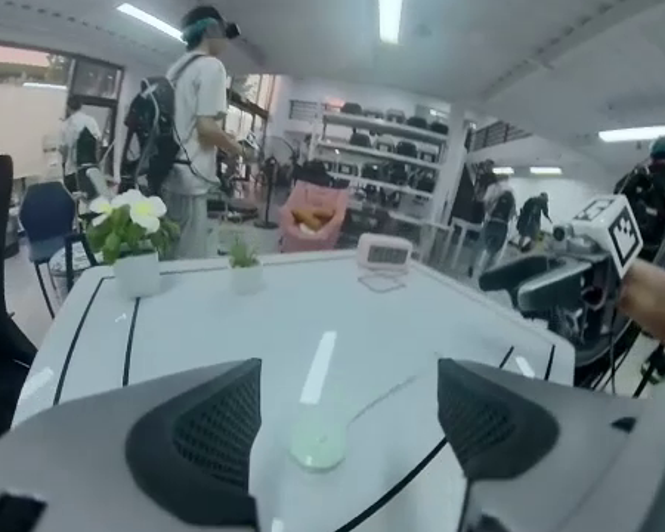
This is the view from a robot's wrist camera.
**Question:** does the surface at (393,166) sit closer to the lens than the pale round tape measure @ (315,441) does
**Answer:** No.

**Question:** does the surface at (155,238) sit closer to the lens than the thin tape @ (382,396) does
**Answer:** No.

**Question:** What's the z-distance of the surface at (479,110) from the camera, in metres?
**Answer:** The surface at (479,110) is at a depth of 2.79 metres.

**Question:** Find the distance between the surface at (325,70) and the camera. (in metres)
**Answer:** The estimated depth of the surface at (325,70) from the camera is 2.98 metres.

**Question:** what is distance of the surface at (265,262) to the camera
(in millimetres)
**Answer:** Relative to the camera, the surface at (265,262) sits at a depth of 482 millimetres.

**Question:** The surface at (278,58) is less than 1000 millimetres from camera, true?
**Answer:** No.

